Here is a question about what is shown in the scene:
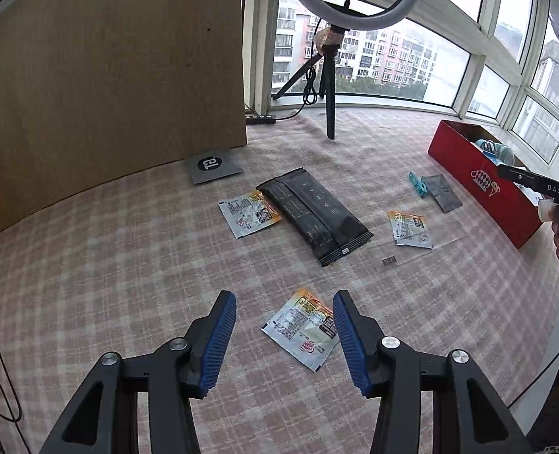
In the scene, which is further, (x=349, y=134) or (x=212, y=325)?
(x=349, y=134)

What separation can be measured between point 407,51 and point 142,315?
2.887 ft

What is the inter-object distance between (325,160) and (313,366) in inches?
12.03

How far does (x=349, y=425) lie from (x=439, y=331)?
0.460 feet

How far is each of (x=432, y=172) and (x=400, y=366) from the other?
0.47m

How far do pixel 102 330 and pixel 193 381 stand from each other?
0.661 ft

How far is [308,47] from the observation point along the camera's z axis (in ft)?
1.51

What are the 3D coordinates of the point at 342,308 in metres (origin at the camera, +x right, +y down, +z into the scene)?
(0.028, 0.036, 0.101)

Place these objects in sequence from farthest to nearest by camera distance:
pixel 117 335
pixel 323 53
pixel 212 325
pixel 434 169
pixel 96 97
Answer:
pixel 434 169
pixel 323 53
pixel 96 97
pixel 117 335
pixel 212 325

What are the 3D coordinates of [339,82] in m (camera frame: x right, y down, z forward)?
(0.159, -0.389, 0.559)

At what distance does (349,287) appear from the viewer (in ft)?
0.79

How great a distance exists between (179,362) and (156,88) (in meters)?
0.36

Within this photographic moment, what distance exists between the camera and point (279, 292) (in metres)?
0.23

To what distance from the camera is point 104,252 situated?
9.54 inches

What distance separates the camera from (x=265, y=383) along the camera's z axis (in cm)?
17.4

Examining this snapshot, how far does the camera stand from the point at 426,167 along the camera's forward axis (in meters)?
0.42

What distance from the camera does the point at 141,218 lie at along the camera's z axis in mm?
280

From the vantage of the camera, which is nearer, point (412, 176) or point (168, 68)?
point (168, 68)

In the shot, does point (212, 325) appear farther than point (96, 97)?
No

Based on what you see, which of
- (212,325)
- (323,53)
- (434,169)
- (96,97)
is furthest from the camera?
(434,169)

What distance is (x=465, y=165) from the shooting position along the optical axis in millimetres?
377

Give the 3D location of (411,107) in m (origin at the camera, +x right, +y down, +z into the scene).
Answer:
(0.437, -0.401, 0.658)

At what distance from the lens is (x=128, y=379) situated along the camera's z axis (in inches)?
2.30
